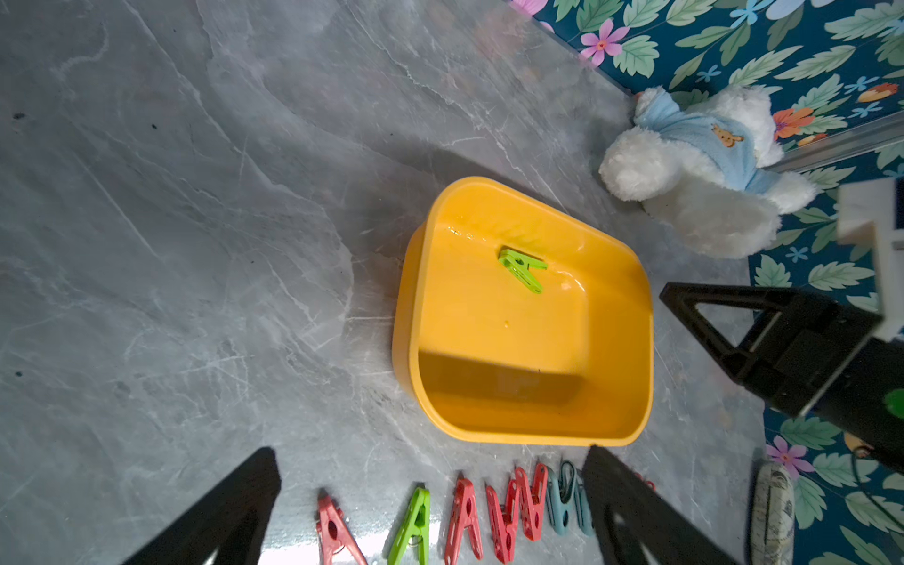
Figure out whether the red plastic clothespin @ (504, 520) lies left or right of the hand. Right
how far is the green clothespin @ (415, 526) away from the gripper tips
In millimetres, please. About 177 mm
After going 50 mm forward, am I still short of the red plastic clothespin @ (504, 520)? True or false? True
